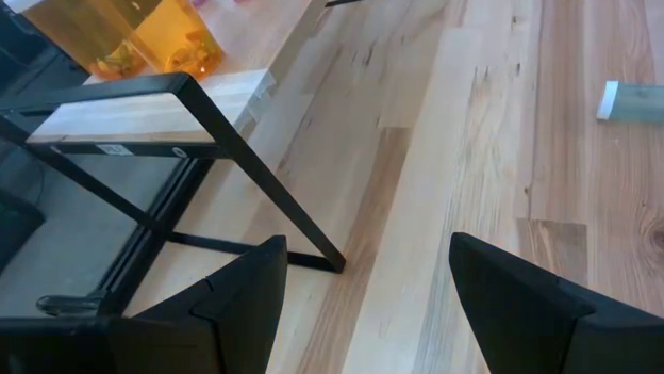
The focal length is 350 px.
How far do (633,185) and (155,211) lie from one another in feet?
1.30

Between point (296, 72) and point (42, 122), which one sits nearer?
point (42, 122)

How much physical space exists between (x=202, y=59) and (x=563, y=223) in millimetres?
245

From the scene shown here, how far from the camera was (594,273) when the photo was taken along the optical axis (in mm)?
198

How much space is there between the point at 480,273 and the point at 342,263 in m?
0.18

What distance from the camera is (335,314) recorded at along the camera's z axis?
243 millimetres

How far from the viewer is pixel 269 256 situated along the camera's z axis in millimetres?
87

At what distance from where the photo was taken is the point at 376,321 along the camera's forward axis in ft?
0.75

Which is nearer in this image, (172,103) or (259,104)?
(259,104)

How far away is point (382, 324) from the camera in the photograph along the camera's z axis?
227 mm

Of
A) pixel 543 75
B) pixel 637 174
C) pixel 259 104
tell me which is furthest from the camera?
pixel 543 75

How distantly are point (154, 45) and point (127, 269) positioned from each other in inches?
9.48

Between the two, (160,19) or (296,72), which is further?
(296,72)

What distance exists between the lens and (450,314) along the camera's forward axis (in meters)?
0.21

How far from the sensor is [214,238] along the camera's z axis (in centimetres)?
33.2

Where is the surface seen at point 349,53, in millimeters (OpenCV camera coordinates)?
(22, -165, 428)

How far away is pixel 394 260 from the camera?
25.0 centimetres

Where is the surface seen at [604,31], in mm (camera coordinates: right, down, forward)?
(239, -136, 297)

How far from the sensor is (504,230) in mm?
232

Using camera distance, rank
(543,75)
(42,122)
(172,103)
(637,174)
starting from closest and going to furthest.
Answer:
(172,103), (637,174), (42,122), (543,75)

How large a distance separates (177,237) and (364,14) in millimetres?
369

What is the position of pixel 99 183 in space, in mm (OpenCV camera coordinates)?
(-201, -3, 299)

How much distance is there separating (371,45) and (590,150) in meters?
0.27
